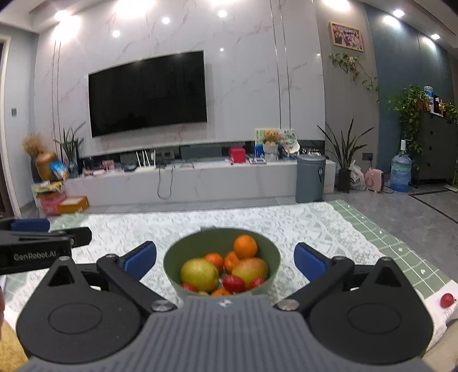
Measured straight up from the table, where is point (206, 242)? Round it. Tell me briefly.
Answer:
Measured up from the table, point (206, 242) is at 6 cm.
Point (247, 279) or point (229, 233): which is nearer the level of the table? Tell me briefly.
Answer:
Of point (247, 279) and point (229, 233), point (247, 279) is lower.
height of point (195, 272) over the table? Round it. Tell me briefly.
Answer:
Point (195, 272) is 6 cm above the table.
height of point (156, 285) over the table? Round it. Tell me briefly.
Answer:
Measured up from the table, point (156, 285) is at 0 cm.
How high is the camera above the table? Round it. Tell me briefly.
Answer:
The lens's height over the table is 30 cm.
